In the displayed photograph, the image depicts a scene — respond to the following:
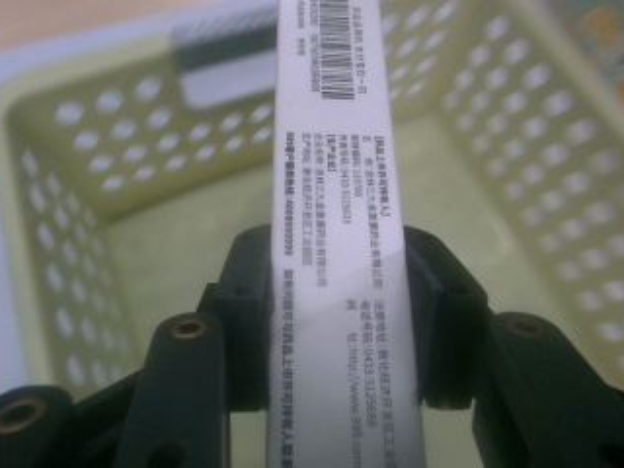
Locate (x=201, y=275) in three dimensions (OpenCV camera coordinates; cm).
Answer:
(-5.4, 2.0, 20.3)

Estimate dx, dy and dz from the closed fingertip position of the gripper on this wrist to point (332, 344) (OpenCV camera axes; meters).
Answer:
(0.000, 0.014, -0.031)

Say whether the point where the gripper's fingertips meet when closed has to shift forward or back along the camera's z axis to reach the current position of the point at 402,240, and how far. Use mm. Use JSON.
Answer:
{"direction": "back", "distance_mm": 22}

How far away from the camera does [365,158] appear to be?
0.099 meters

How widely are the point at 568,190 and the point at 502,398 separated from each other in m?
0.151

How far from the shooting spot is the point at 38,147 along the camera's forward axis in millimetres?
153

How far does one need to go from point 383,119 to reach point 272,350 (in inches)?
2.44

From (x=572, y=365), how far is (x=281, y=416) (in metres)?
0.048

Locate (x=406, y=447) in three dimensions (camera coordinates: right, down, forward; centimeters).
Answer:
(1.7, 3.8, 7.6)

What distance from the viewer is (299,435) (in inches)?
2.99

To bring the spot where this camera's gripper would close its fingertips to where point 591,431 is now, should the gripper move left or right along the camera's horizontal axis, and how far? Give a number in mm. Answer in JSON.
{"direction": "right", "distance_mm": 29}

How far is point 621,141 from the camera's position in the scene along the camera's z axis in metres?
0.158

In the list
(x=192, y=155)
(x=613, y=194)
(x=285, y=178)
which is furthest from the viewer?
(x=192, y=155)

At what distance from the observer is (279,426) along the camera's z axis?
77 mm

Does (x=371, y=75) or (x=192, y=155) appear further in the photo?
(x=192, y=155)

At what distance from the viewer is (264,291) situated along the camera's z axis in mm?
78

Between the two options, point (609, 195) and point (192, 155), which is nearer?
point (609, 195)

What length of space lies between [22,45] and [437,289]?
0.295m

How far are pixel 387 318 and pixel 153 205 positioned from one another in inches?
6.45

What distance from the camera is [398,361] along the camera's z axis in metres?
0.082

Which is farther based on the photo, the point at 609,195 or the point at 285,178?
the point at 609,195

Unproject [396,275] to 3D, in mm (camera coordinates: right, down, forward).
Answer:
(17, 9, 89)

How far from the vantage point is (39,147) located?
155 mm

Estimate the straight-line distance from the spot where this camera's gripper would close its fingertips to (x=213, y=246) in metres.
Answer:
0.109

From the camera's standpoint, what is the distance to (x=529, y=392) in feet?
0.190

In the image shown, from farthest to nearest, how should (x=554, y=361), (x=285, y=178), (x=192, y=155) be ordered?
(x=192, y=155)
(x=285, y=178)
(x=554, y=361)

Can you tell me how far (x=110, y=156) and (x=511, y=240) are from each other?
0.199 meters
